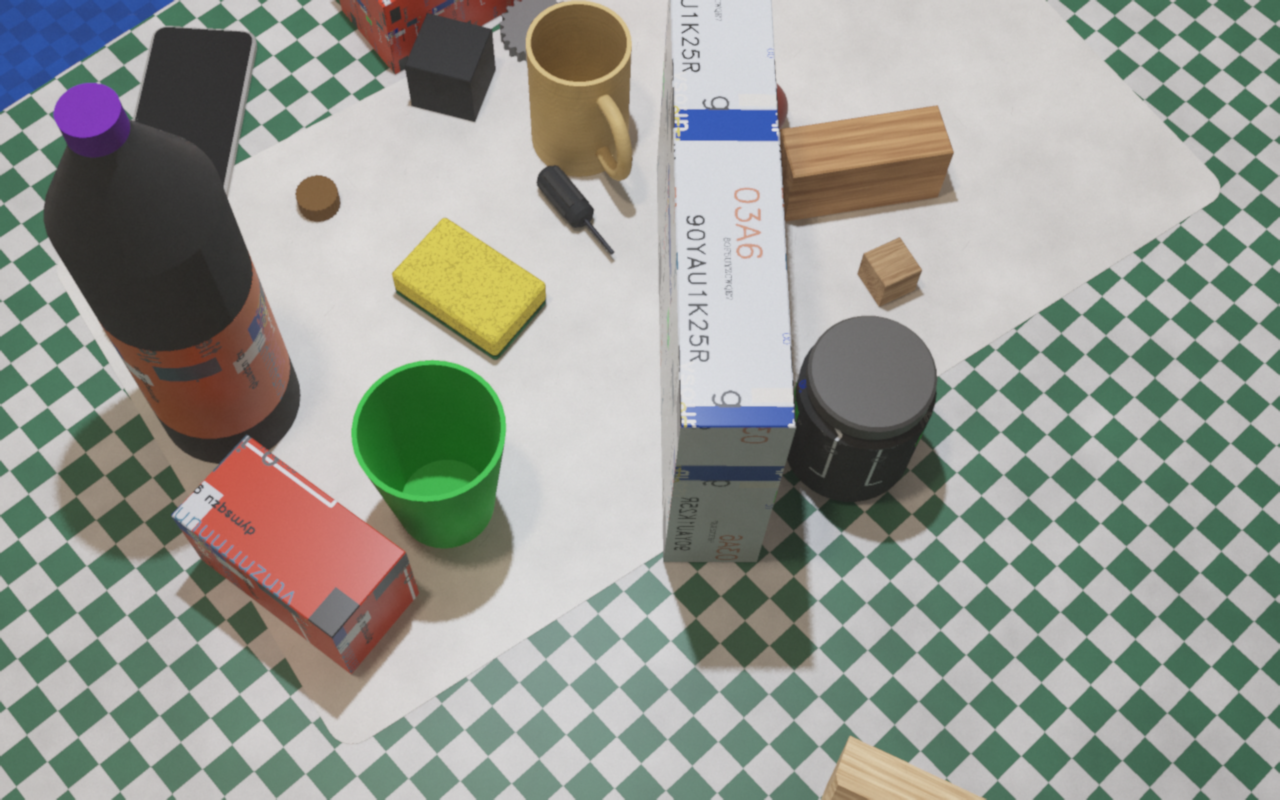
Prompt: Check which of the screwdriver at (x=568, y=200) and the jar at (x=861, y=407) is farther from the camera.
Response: screwdriver

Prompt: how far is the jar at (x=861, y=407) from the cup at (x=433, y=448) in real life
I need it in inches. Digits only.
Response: 10.4

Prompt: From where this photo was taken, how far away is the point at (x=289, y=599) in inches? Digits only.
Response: 33.7

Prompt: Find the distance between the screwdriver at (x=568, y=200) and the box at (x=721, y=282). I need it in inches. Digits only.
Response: 10.2

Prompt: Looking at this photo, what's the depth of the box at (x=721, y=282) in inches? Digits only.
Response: 31.6

